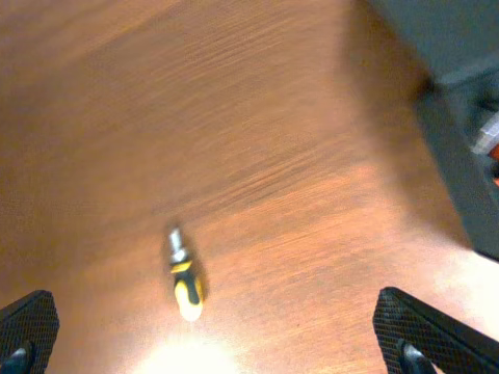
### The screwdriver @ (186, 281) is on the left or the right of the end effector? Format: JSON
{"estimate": "left"}

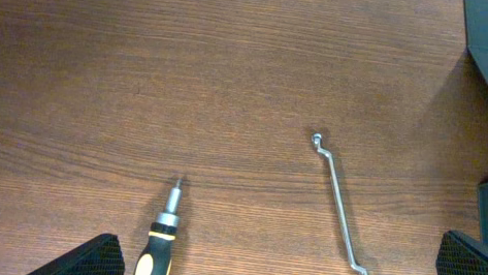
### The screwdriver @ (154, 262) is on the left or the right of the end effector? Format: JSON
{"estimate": "left"}

